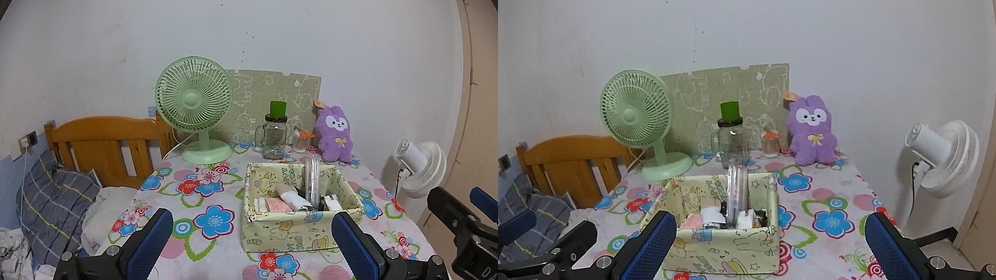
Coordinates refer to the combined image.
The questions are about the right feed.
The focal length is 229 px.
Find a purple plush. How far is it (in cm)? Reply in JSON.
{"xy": [811, 129], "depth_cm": 64.3}
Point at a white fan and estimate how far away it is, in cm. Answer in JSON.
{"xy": [946, 157], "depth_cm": 60.0}
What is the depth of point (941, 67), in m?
0.696
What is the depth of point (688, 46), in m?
0.652
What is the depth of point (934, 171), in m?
0.638
